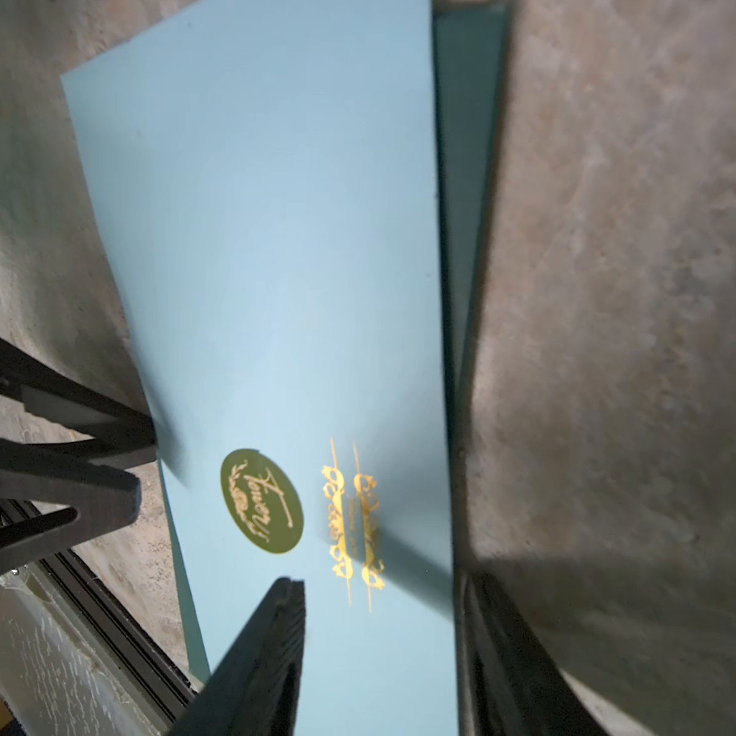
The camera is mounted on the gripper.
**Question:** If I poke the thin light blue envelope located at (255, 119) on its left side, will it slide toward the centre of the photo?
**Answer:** Yes

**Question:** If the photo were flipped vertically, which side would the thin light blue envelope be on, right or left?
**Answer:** Left

